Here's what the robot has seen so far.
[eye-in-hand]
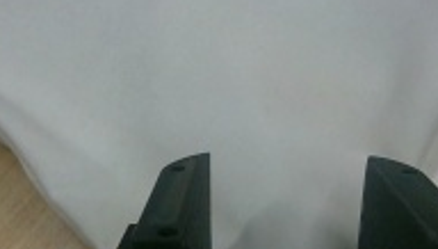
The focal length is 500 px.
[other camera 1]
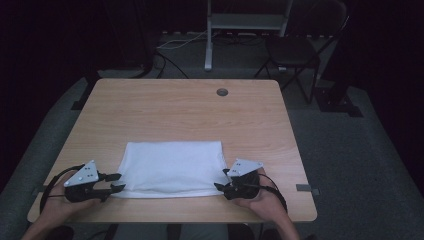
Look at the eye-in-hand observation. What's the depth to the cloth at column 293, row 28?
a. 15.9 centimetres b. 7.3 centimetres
a
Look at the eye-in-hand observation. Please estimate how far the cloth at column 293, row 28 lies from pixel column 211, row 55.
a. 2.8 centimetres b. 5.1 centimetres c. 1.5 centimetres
a
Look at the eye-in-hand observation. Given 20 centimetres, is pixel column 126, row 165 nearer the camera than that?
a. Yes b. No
a
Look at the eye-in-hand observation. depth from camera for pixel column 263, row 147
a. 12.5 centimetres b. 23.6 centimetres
a
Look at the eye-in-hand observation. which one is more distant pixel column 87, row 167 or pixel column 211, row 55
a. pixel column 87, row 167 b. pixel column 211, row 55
b
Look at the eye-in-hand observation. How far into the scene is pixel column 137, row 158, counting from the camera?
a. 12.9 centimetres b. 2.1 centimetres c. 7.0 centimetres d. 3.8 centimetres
a
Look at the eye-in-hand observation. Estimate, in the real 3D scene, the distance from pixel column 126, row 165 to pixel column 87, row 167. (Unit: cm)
1.0 centimetres
